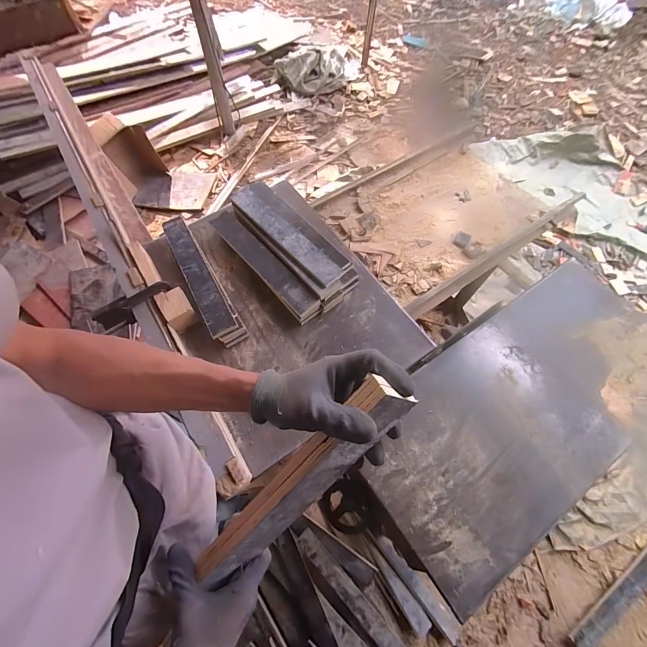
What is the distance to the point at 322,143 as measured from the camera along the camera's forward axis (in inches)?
92.63

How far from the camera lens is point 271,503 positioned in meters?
0.318

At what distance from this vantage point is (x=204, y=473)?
0.484 meters

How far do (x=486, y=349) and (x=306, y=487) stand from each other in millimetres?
617

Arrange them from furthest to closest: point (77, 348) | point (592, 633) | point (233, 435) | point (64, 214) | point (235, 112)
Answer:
1. point (235, 112)
2. point (64, 214)
3. point (592, 633)
4. point (233, 435)
5. point (77, 348)

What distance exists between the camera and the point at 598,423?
0.689m

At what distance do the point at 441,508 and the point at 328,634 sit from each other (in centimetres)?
83.2

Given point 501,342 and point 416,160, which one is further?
point 416,160

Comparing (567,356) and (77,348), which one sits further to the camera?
(567,356)

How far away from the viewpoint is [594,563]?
46.61 inches

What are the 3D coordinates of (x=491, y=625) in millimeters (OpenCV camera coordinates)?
(620, 1113, 1136)

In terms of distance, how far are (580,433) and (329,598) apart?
40.12 inches

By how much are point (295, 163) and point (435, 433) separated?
82.30 inches

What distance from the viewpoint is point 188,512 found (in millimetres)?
412

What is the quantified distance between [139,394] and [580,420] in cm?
86.2

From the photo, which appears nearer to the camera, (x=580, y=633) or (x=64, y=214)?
(x=580, y=633)

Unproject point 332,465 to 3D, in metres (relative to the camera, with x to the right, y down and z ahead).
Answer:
(0.010, 0.143, 0.309)

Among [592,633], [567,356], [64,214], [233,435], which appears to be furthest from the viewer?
[64,214]

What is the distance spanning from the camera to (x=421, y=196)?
43.83 inches

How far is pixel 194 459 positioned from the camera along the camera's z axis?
496 mm

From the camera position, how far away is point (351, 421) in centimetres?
26.3

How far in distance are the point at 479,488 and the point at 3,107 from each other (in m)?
3.023

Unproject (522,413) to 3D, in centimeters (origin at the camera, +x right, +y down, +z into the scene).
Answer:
(44.6, 20.2, 69.0)
